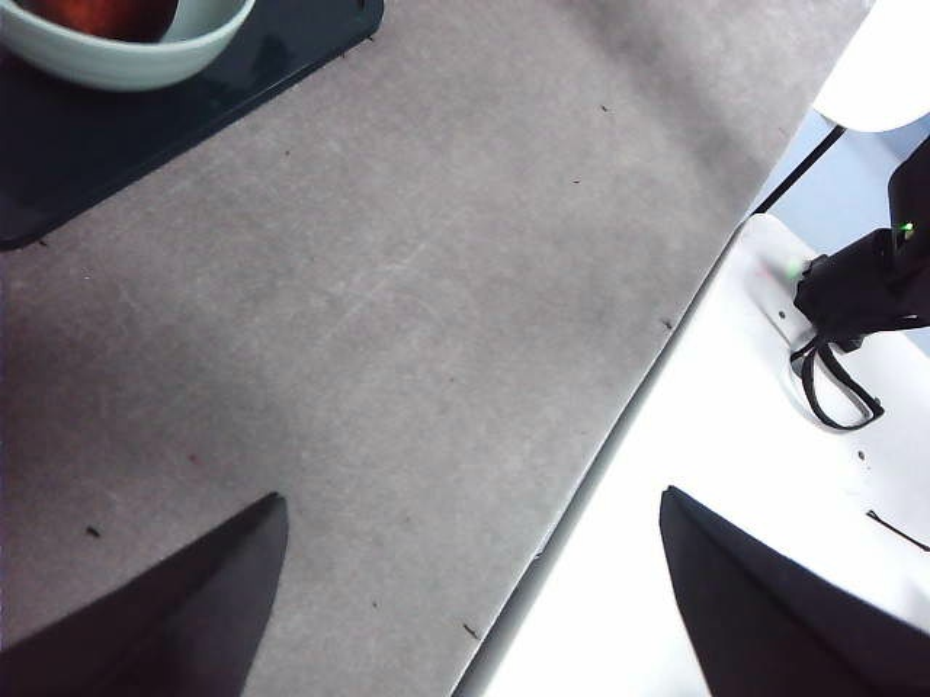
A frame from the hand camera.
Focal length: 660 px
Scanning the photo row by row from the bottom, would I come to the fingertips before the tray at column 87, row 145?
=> Yes
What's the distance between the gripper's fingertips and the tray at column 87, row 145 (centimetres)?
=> About 27.1 cm
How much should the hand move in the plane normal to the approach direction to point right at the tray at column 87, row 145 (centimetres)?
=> Left 17.3 cm / up 5.3 cm
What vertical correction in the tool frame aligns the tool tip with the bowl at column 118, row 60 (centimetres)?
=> Up 8.6 cm
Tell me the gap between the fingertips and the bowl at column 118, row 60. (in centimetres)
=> About 23.5 cm
